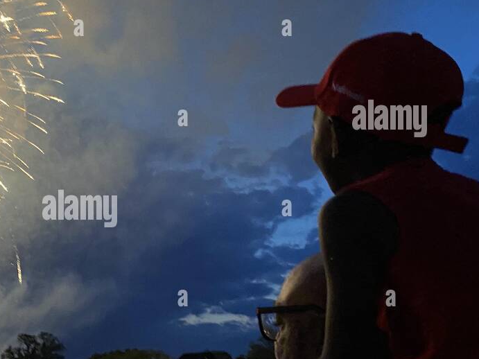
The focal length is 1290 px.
1. From where this photo was taken, how far away is the red baseball cap at (387,85)? Report lengths in m.
1.85 m.
2. How much distance separates the camera from the surface at (335,255)? Report lengths in m.
1.77 m.
3. From where this photo was taken, how far away is the surface at (378,271)? Report lengths in m.
1.77 m.
